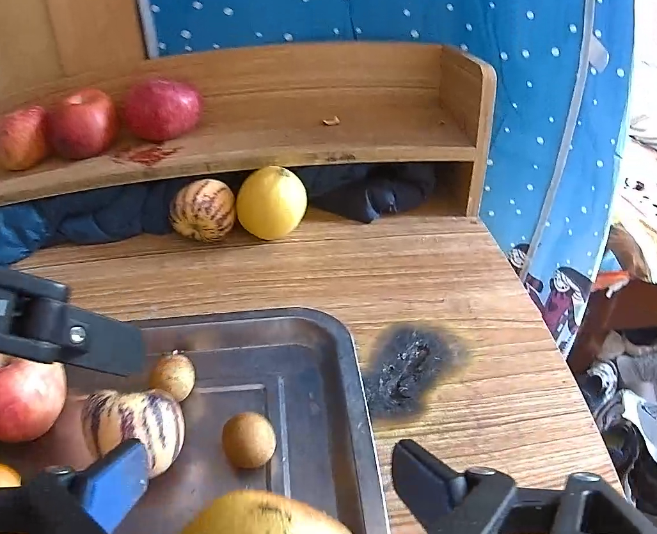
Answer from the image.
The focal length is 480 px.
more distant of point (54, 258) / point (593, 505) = point (54, 258)
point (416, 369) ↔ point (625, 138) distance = 351 mm
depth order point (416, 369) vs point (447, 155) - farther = point (447, 155)
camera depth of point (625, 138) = 412 mm
